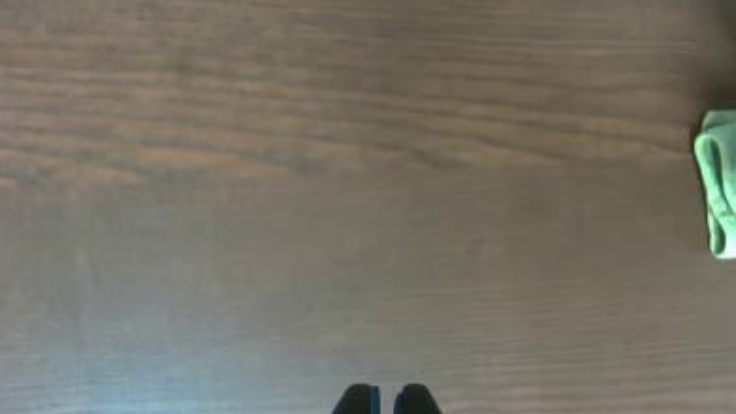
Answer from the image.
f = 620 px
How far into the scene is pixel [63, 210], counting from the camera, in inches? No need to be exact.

Estimated at 14 inches.

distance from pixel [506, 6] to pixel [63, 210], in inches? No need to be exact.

Somewhere around 13 inches.

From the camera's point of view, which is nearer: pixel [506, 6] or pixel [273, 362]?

Closer: pixel [273, 362]

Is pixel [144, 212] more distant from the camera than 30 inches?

no

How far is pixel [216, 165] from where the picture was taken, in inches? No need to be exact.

Pixel [216, 165] sits about 15 inches away.

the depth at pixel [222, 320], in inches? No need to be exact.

It's roughly 15 inches from the lens.

